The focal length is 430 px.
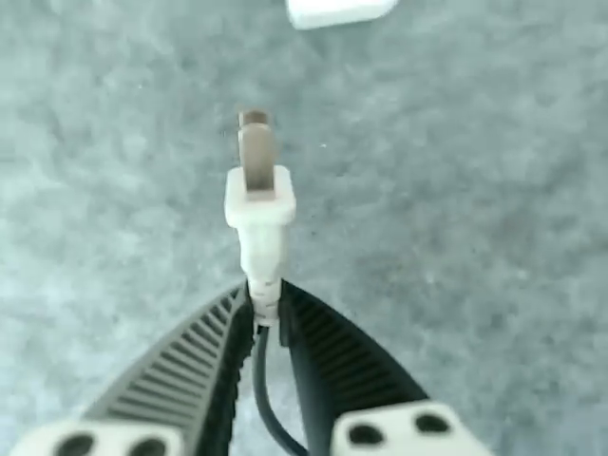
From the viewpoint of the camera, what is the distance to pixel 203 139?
0.138 metres

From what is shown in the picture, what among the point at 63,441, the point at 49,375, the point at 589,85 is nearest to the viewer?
the point at 63,441

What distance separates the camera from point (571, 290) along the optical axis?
14.5 cm

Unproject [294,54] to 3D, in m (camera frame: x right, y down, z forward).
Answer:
(0.000, -0.050, 0.128)

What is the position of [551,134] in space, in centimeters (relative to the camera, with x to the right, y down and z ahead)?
(7.6, -2.7, 12.9)

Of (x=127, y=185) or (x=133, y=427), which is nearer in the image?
(x=133, y=427)

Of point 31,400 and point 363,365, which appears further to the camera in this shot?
point 31,400

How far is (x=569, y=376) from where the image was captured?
155mm

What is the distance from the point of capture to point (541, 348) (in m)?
0.153

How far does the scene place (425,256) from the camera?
14.6 centimetres

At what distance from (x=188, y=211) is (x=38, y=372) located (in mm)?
94

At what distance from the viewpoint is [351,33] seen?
0.124 m

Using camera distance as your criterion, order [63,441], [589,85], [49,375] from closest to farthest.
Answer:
[63,441]
[589,85]
[49,375]

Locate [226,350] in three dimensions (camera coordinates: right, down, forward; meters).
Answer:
(-0.015, 0.028, 0.097)

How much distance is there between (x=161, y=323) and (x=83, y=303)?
0.098 ft

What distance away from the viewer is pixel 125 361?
165 millimetres

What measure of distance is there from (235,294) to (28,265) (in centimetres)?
8.5

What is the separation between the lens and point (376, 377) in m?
0.090

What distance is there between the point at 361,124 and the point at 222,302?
6.8 cm

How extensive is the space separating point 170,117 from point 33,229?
6.4 centimetres

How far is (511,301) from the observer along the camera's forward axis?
0.148m

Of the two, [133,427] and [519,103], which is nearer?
[133,427]

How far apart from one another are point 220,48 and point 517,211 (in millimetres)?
104
